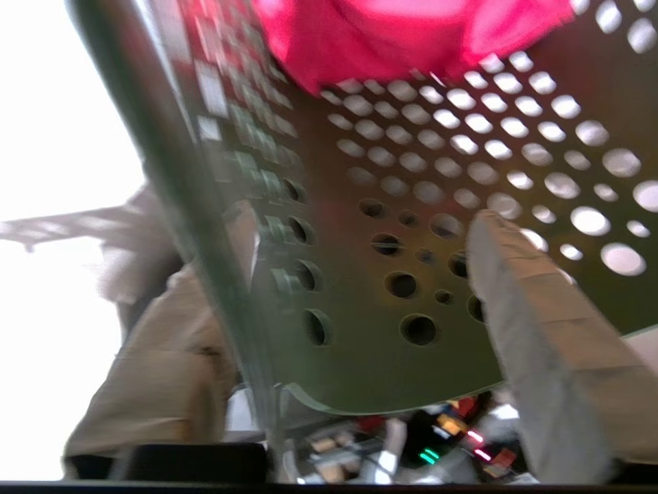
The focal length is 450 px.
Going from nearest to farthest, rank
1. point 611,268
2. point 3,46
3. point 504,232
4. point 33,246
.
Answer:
point 504,232 → point 611,268 → point 3,46 → point 33,246

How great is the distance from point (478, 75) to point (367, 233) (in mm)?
91

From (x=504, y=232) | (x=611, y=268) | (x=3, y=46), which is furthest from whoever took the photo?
(x=3, y=46)

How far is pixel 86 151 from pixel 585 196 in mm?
423

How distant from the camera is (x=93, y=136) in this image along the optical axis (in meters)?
0.414

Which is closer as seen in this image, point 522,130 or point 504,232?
point 504,232

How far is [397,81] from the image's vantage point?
0.638 feet

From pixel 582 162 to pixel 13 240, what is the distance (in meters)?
0.519

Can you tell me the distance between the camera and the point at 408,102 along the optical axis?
0.622 ft

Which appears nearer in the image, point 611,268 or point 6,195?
point 611,268

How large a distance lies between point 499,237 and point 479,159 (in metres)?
0.101

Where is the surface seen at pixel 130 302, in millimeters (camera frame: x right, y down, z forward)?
(-262, 72, 580)

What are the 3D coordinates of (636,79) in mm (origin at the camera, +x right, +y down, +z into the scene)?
(113, -61, 164)

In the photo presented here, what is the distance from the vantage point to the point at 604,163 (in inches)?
6.55

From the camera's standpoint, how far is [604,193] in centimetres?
16.2

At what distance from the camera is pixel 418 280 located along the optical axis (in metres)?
0.148

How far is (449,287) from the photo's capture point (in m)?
0.147

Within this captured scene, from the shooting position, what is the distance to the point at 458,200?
16.5 cm

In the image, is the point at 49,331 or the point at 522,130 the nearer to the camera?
the point at 522,130

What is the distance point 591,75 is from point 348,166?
10.0 cm

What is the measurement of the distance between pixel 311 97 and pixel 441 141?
5.7 centimetres

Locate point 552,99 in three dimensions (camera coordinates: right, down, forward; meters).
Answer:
(0.089, -0.059, 0.179)

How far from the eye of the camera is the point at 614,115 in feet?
0.550
